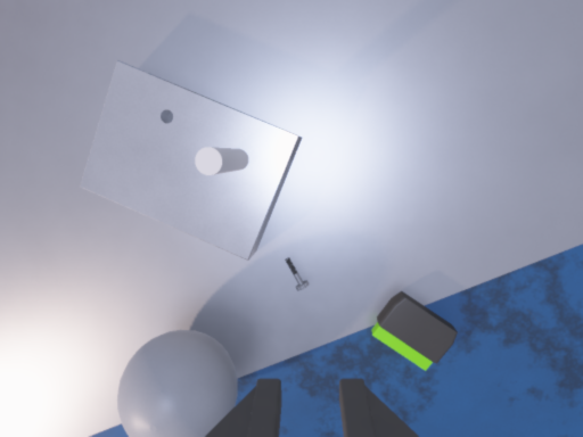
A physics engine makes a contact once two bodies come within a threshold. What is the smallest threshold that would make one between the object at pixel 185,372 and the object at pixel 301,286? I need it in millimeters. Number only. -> 47
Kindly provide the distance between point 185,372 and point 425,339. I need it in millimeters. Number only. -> 115
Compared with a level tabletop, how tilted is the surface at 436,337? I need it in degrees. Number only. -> 1
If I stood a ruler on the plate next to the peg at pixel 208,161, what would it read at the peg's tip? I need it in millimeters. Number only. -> 42
